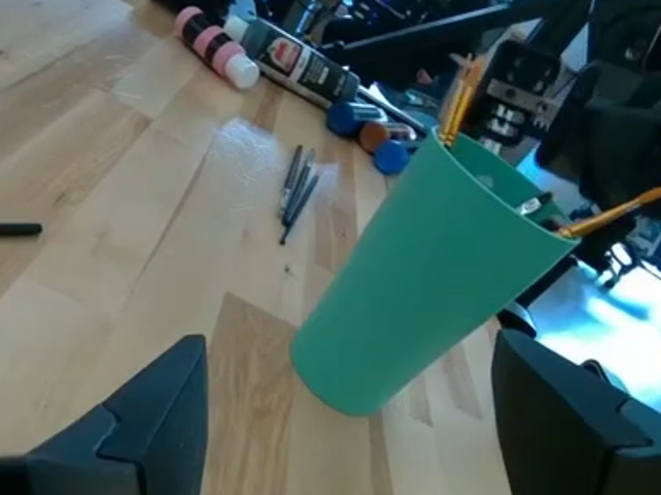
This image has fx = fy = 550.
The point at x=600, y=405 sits 7.6cm from the camera.
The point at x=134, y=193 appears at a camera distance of 31.2cm.
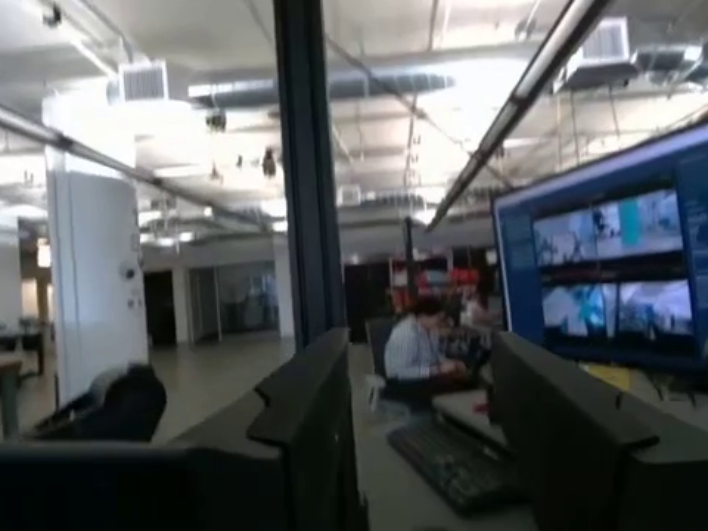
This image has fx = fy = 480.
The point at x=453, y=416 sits 110.6cm from the camera.
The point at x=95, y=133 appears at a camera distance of 382.8cm.
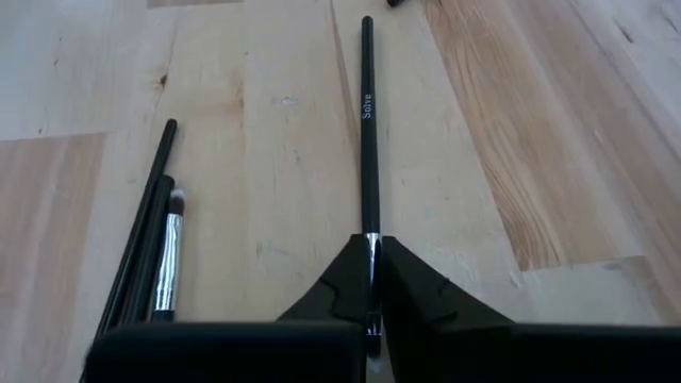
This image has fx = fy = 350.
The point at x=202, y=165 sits 10.3cm from the camera.
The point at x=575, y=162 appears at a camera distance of 11.0cm.
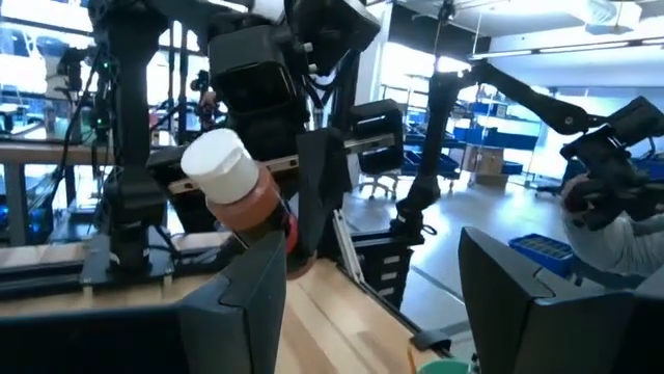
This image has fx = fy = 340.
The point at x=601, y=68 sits 414.9cm from the camera.
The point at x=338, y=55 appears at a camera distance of 27.8cm.
